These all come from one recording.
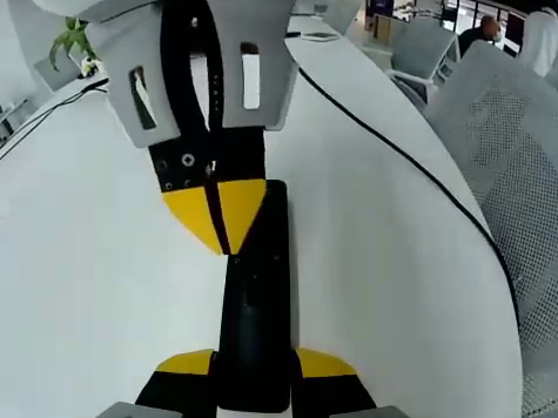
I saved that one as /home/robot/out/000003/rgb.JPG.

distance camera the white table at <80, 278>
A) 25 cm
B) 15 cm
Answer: B
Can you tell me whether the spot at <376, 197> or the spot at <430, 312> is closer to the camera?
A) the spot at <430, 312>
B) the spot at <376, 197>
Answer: A
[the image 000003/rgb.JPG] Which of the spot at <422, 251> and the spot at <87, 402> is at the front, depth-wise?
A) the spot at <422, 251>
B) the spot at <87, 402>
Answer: B
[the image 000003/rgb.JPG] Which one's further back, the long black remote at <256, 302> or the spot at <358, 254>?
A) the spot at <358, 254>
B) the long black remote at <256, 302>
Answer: A
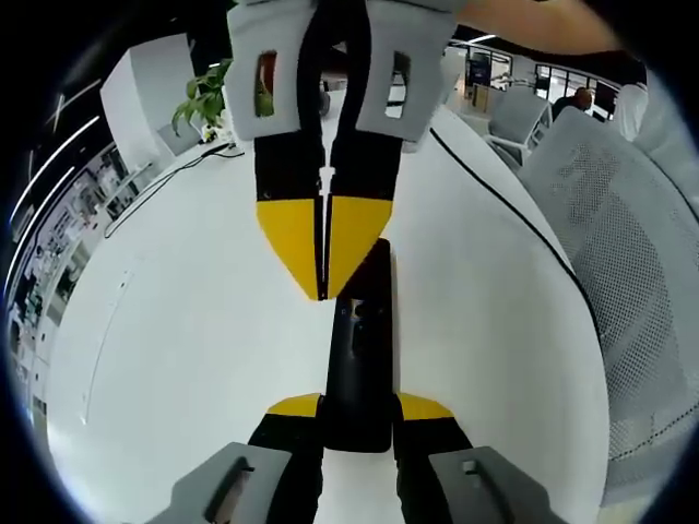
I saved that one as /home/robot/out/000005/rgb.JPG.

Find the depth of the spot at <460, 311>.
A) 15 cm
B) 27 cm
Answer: A
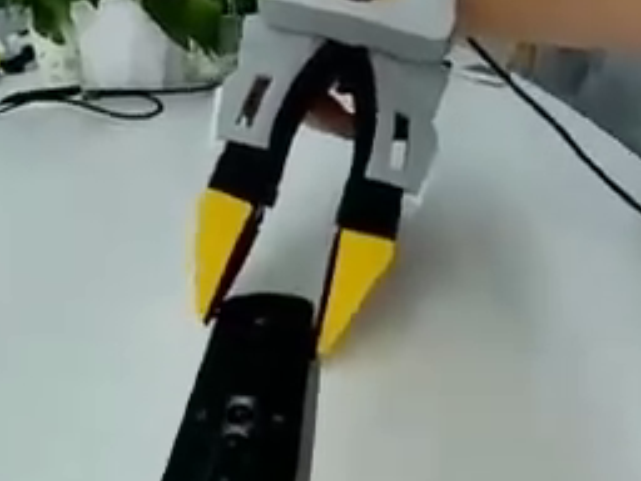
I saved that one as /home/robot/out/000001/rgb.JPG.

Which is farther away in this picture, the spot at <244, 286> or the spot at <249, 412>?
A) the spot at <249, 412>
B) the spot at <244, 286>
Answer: B
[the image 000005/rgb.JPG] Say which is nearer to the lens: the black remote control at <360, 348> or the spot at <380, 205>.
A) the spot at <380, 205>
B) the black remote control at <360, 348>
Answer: A
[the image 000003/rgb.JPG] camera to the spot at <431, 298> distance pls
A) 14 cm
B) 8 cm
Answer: A
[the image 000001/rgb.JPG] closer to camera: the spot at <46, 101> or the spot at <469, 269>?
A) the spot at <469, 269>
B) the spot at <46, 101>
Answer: A
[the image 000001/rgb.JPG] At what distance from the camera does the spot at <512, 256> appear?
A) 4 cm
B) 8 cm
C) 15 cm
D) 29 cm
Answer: D
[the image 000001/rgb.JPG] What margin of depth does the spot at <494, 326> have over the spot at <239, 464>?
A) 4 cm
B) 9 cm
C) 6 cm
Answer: B
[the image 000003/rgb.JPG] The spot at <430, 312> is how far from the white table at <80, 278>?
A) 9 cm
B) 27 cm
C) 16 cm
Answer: B
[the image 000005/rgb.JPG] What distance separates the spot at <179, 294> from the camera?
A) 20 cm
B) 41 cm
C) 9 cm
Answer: A
